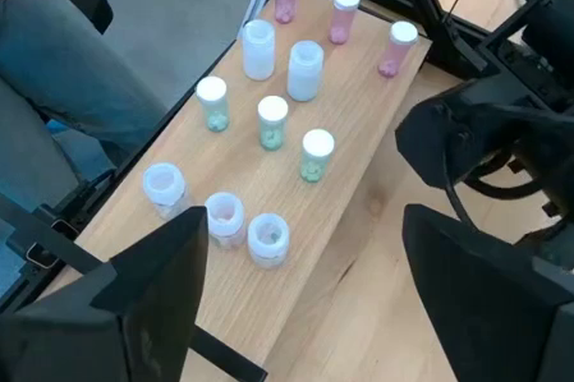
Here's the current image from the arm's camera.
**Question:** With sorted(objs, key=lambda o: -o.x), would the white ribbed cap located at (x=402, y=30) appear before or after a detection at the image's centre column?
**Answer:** Before.

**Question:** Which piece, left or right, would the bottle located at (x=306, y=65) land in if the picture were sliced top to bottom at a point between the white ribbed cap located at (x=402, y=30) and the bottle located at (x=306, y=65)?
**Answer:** Left.

